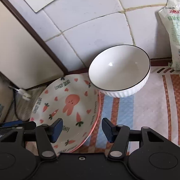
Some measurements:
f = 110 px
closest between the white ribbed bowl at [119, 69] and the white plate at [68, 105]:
The white ribbed bowl.
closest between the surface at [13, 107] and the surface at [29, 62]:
The surface at [29, 62].
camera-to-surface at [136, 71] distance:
0.21 metres.
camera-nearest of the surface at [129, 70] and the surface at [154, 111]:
The surface at [154, 111].
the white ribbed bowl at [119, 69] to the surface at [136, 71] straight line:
0.04 metres.
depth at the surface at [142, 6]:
0.15 metres.
